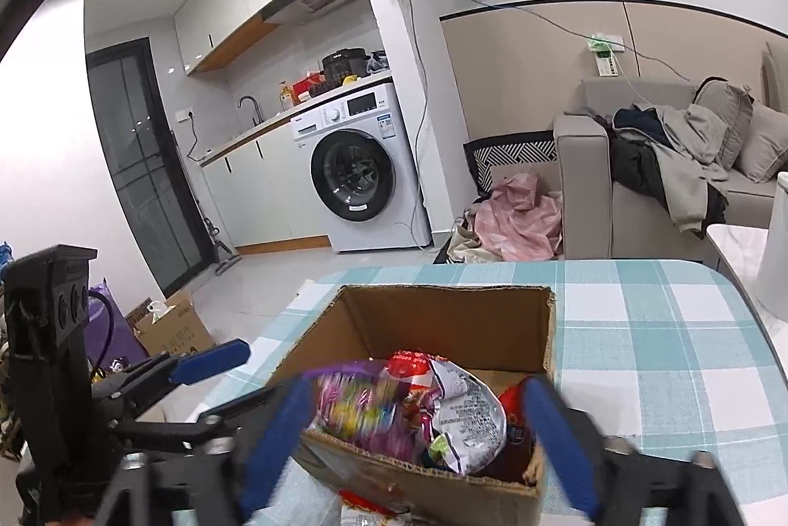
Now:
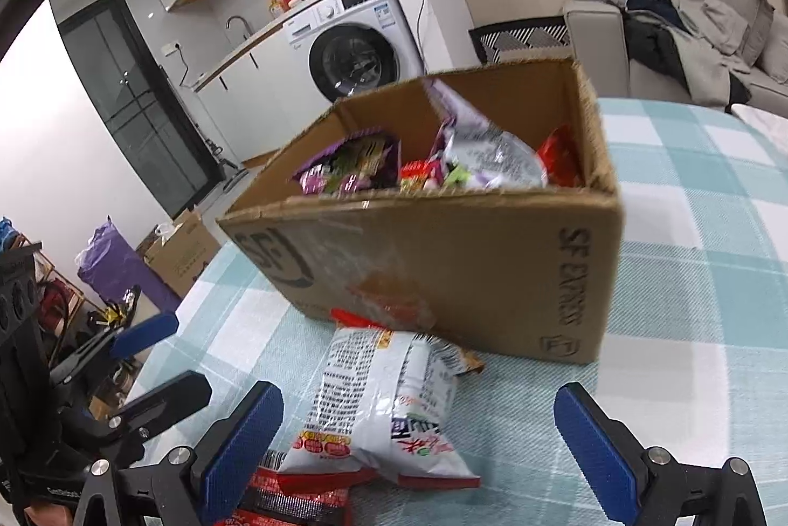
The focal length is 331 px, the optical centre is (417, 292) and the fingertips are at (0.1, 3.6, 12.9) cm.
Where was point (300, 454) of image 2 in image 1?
out of view
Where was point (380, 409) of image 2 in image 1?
out of view
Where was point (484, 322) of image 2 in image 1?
[451, 515]
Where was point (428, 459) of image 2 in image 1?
out of view
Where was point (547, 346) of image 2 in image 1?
out of view
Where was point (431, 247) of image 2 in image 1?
[419, 486]
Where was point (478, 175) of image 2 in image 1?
[455, 450]
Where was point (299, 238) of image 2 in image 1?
[321, 450]
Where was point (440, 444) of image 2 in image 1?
out of view
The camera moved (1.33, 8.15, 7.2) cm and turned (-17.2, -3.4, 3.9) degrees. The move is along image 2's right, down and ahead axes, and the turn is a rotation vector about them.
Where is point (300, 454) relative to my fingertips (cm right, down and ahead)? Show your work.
In image 1: out of view, so can't triangulate
Estimated depth ≈ 13.8 cm
Right of the camera ≈ -5.6 cm
Down from the camera ≈ 7.7 cm
Offset = (right, down, depth) − fingertips = (-5.6, 7.7, 13.8) − (0.1, 3.6, 12.9) = (-5.7, 4.1, 0.9) cm
Would the fingertips close on that exact spot? no
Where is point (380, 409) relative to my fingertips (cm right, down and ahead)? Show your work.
In image 1: out of view, so can't triangulate
Estimated depth ≈ 13.5 cm
Right of the camera ≈ -1.6 cm
Down from the camera ≈ 5.0 cm
Offset = (right, down, depth) − fingertips = (-1.6, 5.0, 13.5) − (0.1, 3.6, 12.9) = (-1.7, 1.4, 0.6) cm
Would the fingertips close on that exact spot? maybe
